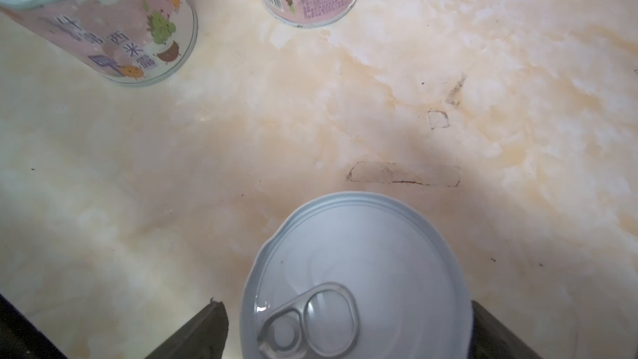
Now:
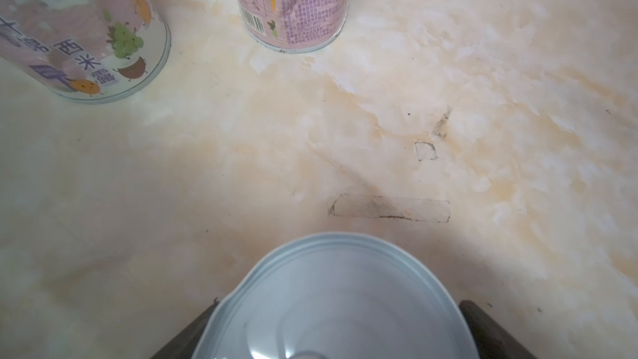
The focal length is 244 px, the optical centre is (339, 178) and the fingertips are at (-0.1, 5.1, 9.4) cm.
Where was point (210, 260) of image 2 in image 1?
[246, 219]
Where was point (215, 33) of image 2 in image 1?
[236, 11]
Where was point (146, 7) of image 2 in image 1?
out of view
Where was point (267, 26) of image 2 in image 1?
[285, 3]
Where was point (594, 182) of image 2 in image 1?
[611, 145]
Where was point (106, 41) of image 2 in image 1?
[146, 29]
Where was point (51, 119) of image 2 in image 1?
[106, 101]
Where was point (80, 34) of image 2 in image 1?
[126, 25]
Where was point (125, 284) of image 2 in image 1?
[181, 238]
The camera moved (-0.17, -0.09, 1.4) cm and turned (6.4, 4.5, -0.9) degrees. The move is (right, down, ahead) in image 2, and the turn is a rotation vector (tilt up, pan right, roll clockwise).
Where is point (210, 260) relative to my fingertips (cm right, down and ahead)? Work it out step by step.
In image 1: (246, 219)
Lens distortion: small, but non-square pixels can throw off triangulation
Depth by eye ≈ 12.2 cm
Right of the camera ≈ -6.5 cm
Down from the camera ≈ 3.8 cm
Offset = (right, down, depth) - fingertips = (-6.5, 3.8, 12.2) - (-0.1, 5.1, 9.4) = (-6.4, -1.3, 2.8) cm
Between the fingers? no
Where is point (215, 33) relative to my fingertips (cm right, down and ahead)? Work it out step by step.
In image 1: (236, 11)
Lens distortion: small
Without the rotation = (236, 11) rotated by (-6.4, -4.5, 0.9) degrees = (223, 42)
Parallax in y = 42 - 33 = 9 px, too small to triangulate
Depth by eye ≈ 16.0 cm
Right of the camera ≈ -8.2 cm
Down from the camera ≈ -8.9 cm
Offset = (right, down, depth) - fingertips = (-8.2, -8.9, 16.0) - (-0.1, 5.1, 9.4) = (-8.1, -14.0, 6.6) cm
Between the fingers? no
